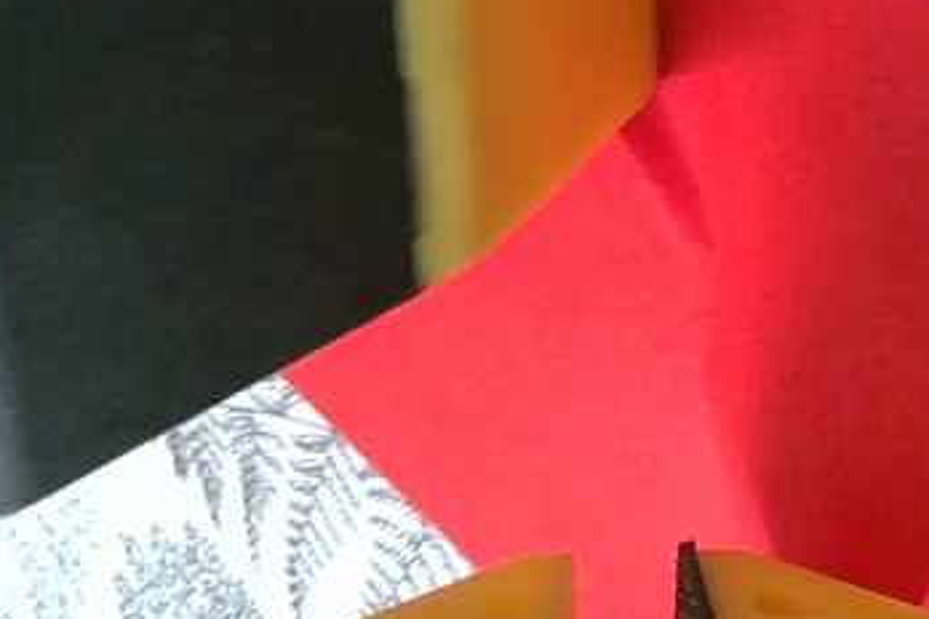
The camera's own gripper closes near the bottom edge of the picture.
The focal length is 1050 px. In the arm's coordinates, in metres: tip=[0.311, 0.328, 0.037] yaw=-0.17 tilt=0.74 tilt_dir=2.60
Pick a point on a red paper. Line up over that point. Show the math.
Red paper: at (895, 134)
Going straight down, the gripper lands at: (779, 496)
Error right in the image: about 0.012 m
Error up in the image: about 0.040 m
Image right, in the arm's axes = (cos(yaw), sin(yaw)) = (cos(-0.17), sin(-0.17)) = (0.986, -0.169)
Image up, in the arm's axes = (-sin(yaw), cos(yaw)) = (0.169, 0.986)
Move = error right * image right + error up * image up = 0.012 * (0.986, -0.169) + 0.040 * (0.169, 0.986) = (0.019, 0.037) m
Target = tip + move = (0.311, 0.328) + (0.019, 0.037) = (0.330, 0.365) m
Length of the move = sqrt(0.019^2 + 0.037^2) = 0.042 m
Lined up before the move (within 0.02 m)? 0.042 >= 0.02, so no
